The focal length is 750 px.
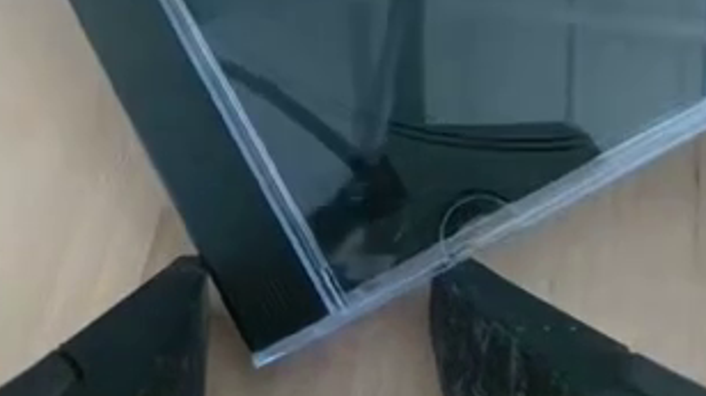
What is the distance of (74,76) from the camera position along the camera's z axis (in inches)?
4.80

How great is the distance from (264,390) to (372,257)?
0.023m

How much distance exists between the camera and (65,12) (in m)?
0.127

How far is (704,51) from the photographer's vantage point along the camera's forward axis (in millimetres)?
119

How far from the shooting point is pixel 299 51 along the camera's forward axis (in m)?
0.109

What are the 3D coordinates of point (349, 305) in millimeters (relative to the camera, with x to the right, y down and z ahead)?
(-1, 15, 104)

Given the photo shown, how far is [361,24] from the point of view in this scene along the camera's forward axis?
111 millimetres

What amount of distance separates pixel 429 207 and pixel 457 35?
0.087ft

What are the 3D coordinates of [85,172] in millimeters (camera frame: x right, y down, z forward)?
(-43, -4, 114)

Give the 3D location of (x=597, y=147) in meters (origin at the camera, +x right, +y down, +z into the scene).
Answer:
(0.035, -0.007, 0.113)

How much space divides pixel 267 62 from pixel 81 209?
3.7 cm

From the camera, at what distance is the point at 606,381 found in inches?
2.85

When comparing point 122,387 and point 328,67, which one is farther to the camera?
point 328,67

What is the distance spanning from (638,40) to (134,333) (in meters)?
0.086

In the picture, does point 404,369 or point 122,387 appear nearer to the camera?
point 122,387

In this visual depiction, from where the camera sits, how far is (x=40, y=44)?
0.124 m

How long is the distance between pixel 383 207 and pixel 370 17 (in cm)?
2.9

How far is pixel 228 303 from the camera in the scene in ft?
0.331

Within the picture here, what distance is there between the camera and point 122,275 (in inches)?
4.25
